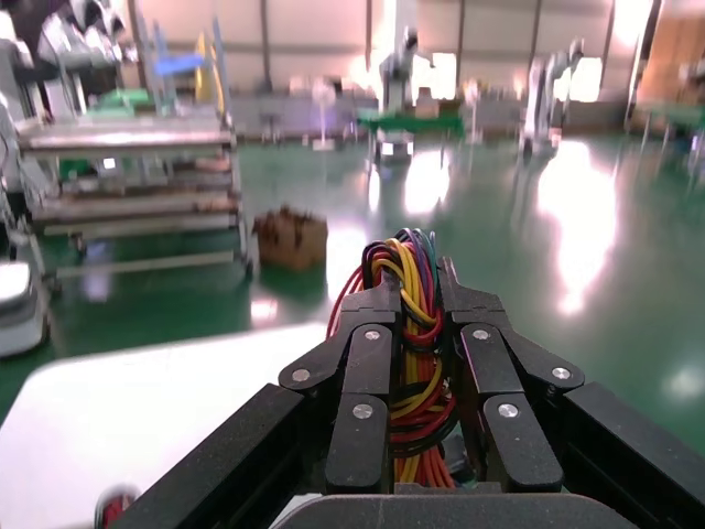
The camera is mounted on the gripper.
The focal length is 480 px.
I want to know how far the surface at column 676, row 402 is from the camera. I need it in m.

1.998 metres

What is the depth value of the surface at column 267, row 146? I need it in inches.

270.0 inches

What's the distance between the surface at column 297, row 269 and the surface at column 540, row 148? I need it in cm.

547.6 centimetres

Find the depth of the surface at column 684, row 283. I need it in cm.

304.9 centimetres

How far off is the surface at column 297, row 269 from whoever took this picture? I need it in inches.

121.9 inches

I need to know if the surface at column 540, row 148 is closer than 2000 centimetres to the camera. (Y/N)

Y

